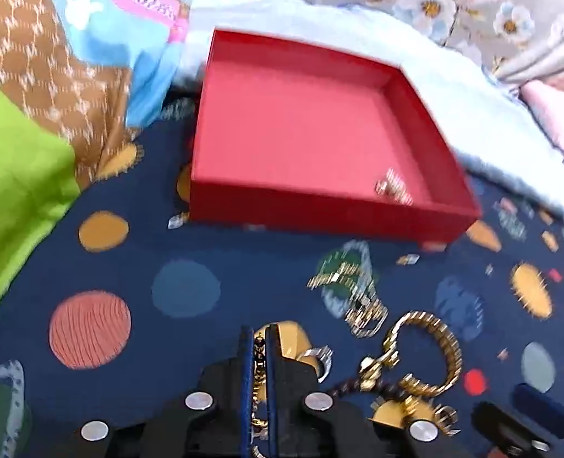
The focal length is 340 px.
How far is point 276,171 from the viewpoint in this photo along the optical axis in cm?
28.9

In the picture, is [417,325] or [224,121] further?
[224,121]

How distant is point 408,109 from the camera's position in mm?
374

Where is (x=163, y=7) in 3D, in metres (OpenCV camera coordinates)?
(-0.169, -0.333, 0.403)

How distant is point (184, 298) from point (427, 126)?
306 millimetres

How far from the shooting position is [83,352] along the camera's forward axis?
0.486 feet

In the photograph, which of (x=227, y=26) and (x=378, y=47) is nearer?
(x=227, y=26)

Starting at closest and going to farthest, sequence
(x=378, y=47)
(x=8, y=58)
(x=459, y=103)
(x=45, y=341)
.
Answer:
(x=45, y=341) < (x=8, y=58) < (x=459, y=103) < (x=378, y=47)

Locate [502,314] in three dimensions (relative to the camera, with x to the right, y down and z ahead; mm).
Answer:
(197, 72, 248)

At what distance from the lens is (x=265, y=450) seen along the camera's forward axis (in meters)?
0.139

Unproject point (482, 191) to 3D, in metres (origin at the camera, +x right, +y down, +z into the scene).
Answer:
(0.276, -0.054, 0.406)

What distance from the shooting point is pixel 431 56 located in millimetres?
890

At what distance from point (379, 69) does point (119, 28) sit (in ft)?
1.054

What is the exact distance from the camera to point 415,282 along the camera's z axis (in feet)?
0.799

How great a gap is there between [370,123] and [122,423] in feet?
1.211

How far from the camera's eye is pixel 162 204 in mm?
242

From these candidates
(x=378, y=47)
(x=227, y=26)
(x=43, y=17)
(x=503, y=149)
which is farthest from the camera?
(x=378, y=47)

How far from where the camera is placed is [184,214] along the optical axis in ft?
0.789

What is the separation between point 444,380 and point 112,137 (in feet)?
1.089

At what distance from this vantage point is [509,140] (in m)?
0.564

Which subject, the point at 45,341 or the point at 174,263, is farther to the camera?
the point at 174,263

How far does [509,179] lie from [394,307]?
1.180 feet

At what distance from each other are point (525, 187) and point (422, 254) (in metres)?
0.322
